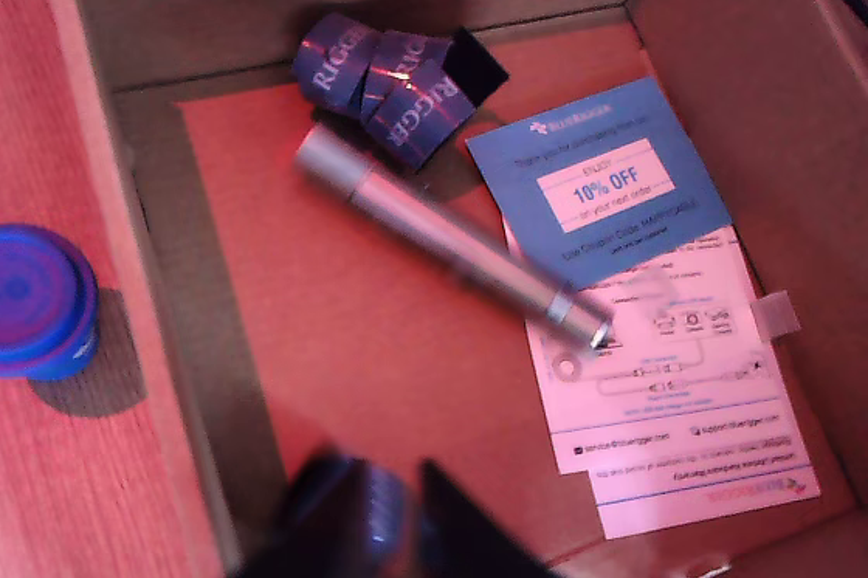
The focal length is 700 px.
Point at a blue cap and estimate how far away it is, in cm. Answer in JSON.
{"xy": [11, 292], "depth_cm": 16.6}
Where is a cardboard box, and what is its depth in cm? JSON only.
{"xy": [321, 330], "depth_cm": 22.2}
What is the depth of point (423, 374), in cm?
22.4
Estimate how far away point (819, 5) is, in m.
0.210
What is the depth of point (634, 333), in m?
0.241
